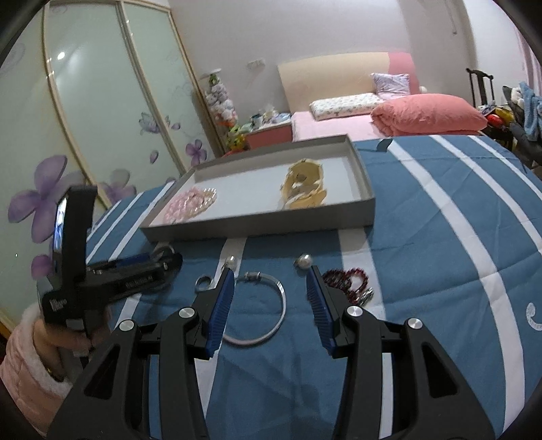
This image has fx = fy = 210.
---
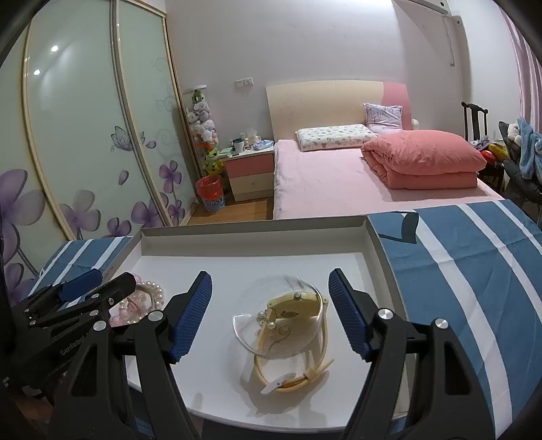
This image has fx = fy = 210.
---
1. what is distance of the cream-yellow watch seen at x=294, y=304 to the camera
0.15 m
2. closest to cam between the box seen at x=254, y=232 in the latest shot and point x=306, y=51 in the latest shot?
The box seen at x=254, y=232 in the latest shot
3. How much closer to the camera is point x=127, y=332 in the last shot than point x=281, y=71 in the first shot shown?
1.65 m
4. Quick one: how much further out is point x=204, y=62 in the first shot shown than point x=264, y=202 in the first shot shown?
1.41 m
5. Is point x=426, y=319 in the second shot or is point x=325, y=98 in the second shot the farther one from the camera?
Point x=325, y=98 in the second shot
